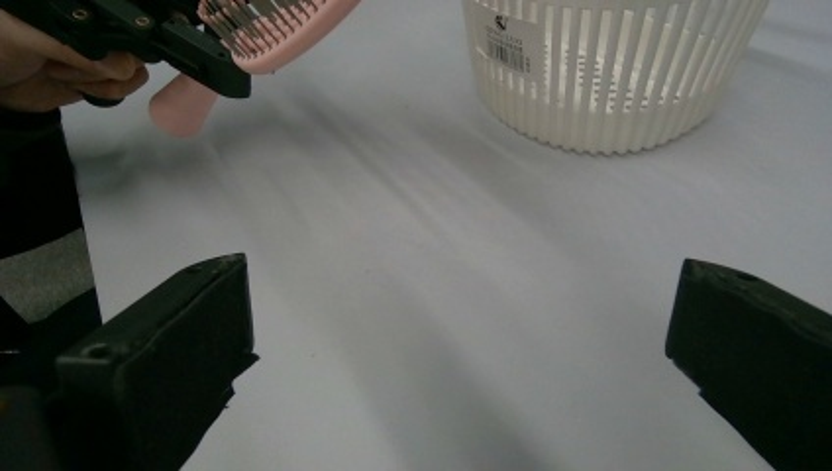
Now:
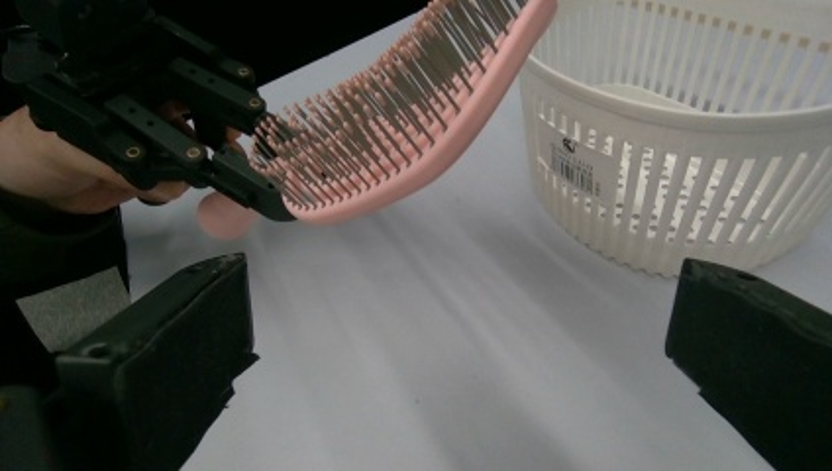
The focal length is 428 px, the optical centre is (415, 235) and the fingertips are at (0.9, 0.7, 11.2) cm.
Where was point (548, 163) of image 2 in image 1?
[485, 51]
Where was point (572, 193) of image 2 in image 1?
[507, 76]
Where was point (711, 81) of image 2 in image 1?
out of view
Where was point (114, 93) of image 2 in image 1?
out of view
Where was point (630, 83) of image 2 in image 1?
out of view
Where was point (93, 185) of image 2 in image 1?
[37, 72]
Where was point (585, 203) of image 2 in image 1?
[518, 83]
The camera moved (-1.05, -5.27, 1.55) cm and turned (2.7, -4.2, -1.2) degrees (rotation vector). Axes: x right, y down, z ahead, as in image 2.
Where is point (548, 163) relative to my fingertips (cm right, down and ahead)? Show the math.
Match in image 1: (485, 51)
Lens distortion: small
Corrected for the turn = (485, 51) rotated by (-2.7, 4.2, 1.2) degrees = (520, 74)
Parallax in y = 74 - 163 = -89 px
Pixels from centre = 74 - 235 = -161 px
Depth = (focal length × move down - pixels from centre × move ahead) / parallax = (428 × (-5.27) - (-161) × 1.55) / (-89) = (-2255.56 - (-249.55)) / (-89) = -2006.01 / (-89) = 22.5 cm
Right of the camera = (x - centre x) × depth / focal length = (548 - 415) × 22.5 / 428 = 7.0 cm
Down from the camera = (y - centre y) × depth / focal length = (163 - 235) × 22.5 / 428 = -3.8 cm
From the fingertips = (right, down, depth) - fingertips = (7.0, -3.8, 22.5) - (0.9, 0.7, 11.2) = (6.1, -4.5, 11.3) cm
Between the fingers? no
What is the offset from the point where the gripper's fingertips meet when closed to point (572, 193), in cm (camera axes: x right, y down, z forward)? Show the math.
Match in image 1: (507, 76)
Lens distortion: small
Corrected for the turn = (507, 76) rotated by (-2.7, 4.2, 1.2) degrees = (542, 98)
Parallax in y = 98 - 193 = -95 px
Pixels from centre = 98 - 235 = -137 px
Depth = (focal length × move down - pixels from centre × move ahead) / parallax = (428 × (-5.27) - (-137) × 1.55) / (-95) = (-2255.56 - (-212.35)) / (-95) = -2043.21 / (-95) = 21.5 cm
Right of the camera = (x - centre x) × depth / focal length = (572 - 415) × 21.5 / 428 = 7.9 cm
Down from the camera = (y - centre y) × depth / focal length = (193 - 235) × 21.5 / 428 = -2.1 cm
From the fingertips = (right, down, depth) - fingertips = (7.9, -2.1, 21.5) - (0.9, 0.7, 11.2) = (7.0, -2.8, 10.3) cm
Between the fingers? no
